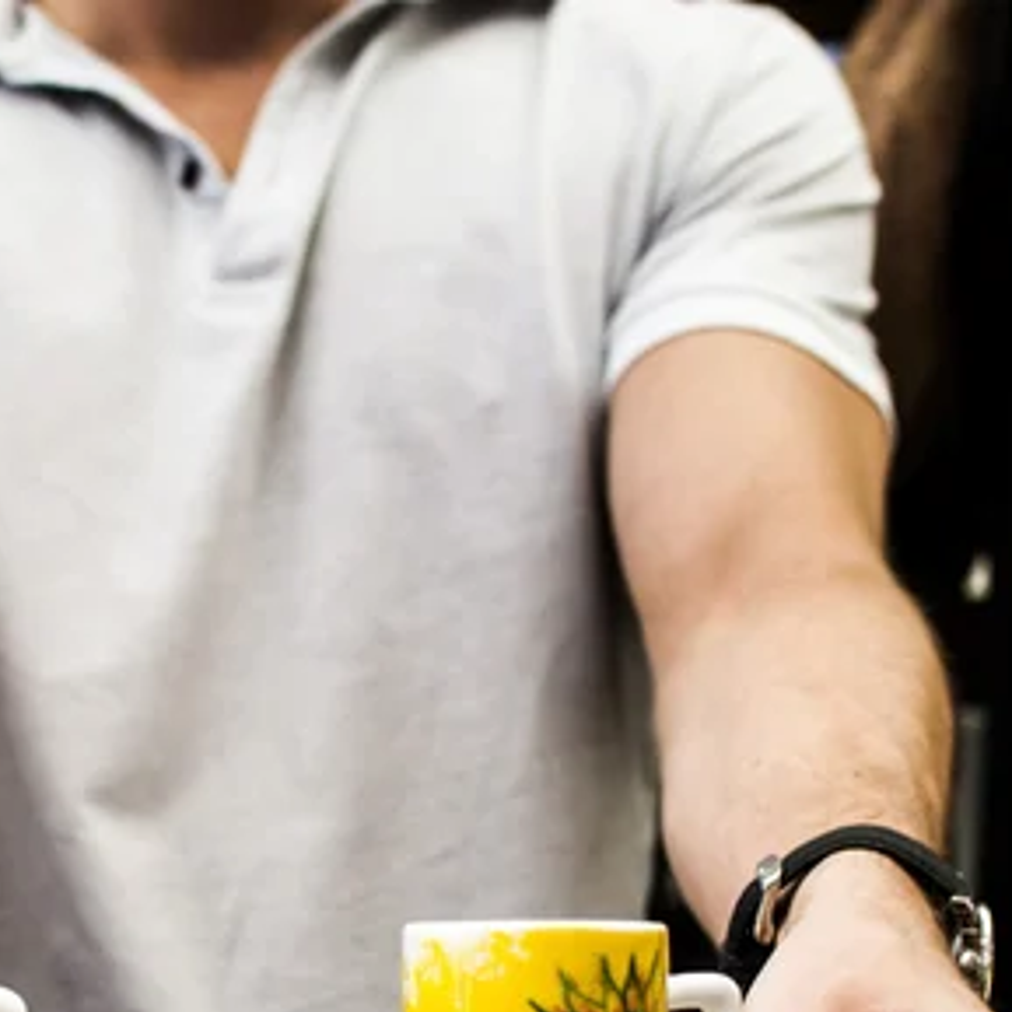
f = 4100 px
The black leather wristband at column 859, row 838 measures 2.5 in across.
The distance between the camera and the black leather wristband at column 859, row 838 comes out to 41.0 in.
